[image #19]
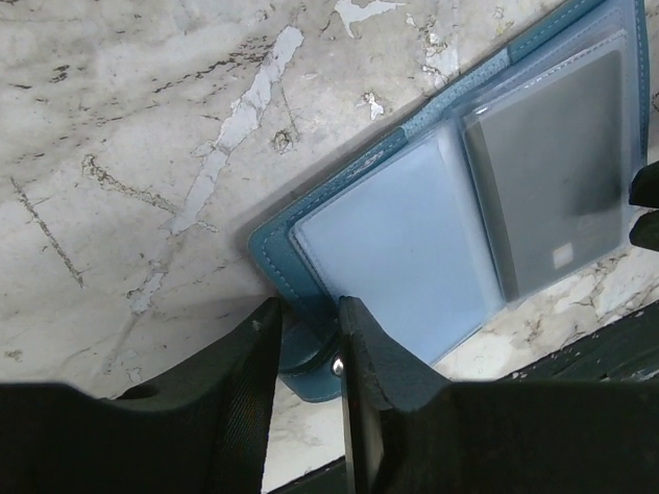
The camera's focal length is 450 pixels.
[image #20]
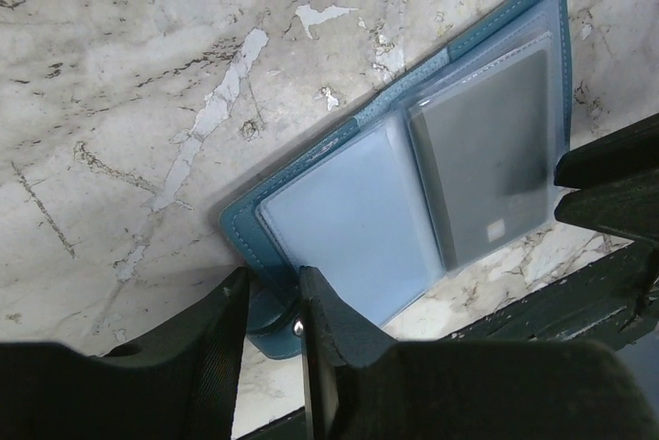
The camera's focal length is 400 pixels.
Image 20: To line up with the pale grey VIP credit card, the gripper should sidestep right.
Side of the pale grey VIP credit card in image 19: right.
